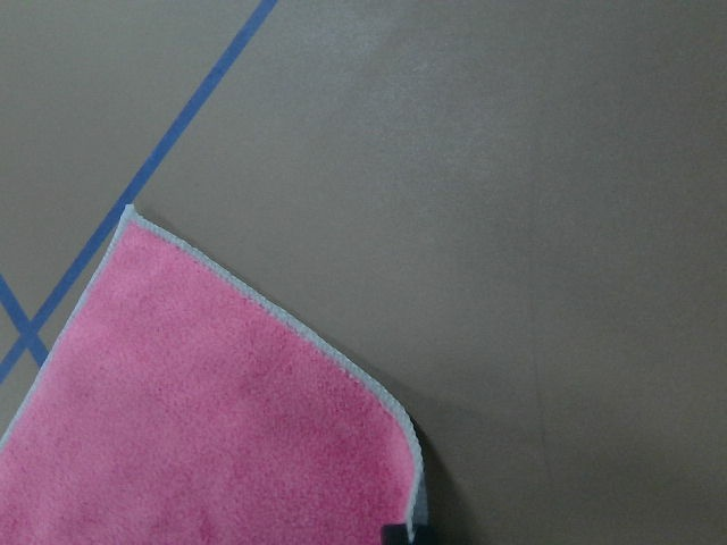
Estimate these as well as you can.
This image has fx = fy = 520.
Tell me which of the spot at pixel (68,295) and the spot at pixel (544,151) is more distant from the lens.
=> the spot at pixel (68,295)
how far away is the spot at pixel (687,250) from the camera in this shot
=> 17.8 cm
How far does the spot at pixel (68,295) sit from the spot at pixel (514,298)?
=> 24.6 cm
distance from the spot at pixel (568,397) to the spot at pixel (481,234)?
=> 6.9 cm
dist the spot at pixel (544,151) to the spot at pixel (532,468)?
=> 11.9 cm
